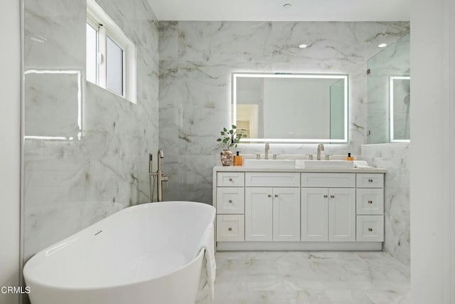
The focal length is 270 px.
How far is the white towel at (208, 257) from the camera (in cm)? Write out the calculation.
Edges: (208, 224), (211, 301)
Actual size ≈ 37.3 cm
Size in pixels = √((211 - 208)² + (301 - 224)²) = 77 px
Distance from the camera = focal length × actual size / size in pixels = 270 × 37.3 / 77 = 130.8 cm
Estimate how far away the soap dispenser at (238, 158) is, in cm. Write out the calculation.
Edges: (238, 151), (238, 166)
Actual size ≈ 17.8 cm
Size in pixels = 166 - 151 = 15 px
Distance from the camera = focal length × actual size / size in pixels = 270 × 17.8 / 15 = 320.4 cm
